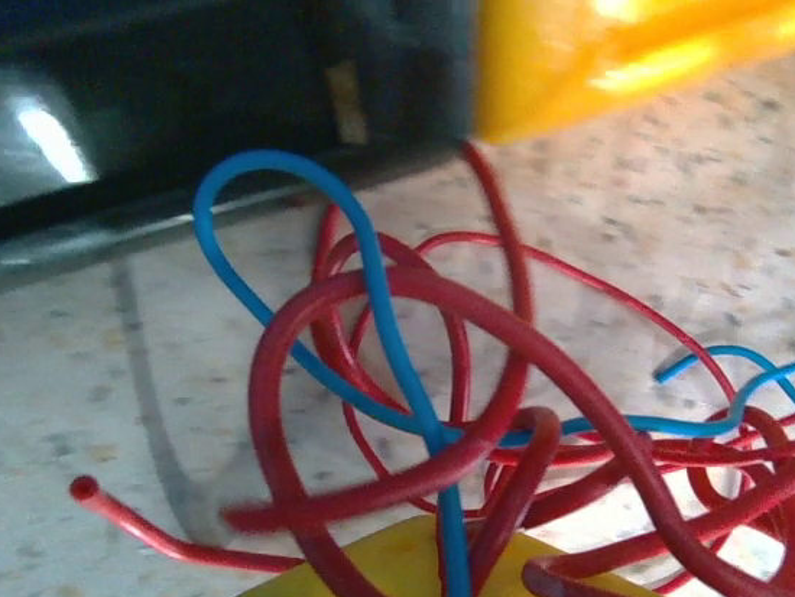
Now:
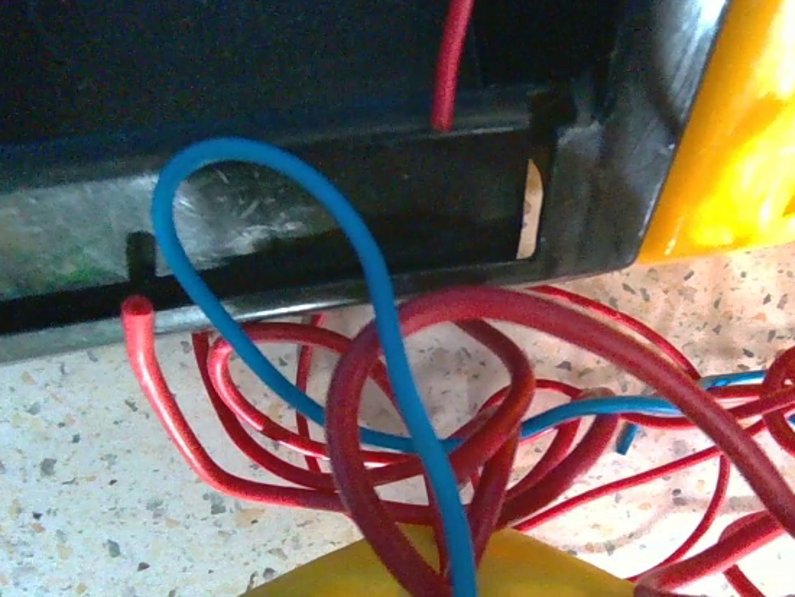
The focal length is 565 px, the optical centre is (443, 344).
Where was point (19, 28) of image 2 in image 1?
out of view
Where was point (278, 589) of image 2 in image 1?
on the gripper
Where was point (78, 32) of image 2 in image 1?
out of view
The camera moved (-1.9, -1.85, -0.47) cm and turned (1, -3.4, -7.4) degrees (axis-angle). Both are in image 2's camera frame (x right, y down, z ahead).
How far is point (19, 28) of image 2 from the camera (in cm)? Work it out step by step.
Same point in image 1: out of view, so can't triangulate
Depth by eye ≈ 9.1 cm
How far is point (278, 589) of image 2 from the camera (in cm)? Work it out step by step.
Same point in image 1: it moves with the camera, so can't triangulate
Depth by eye ≈ 6.8 cm
